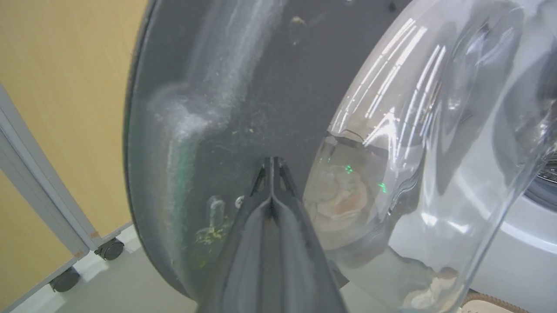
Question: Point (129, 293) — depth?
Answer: 0.565m or so.

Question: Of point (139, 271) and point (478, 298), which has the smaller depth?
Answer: The closer one is point (478, 298).

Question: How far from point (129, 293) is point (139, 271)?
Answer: roughly 0.058m

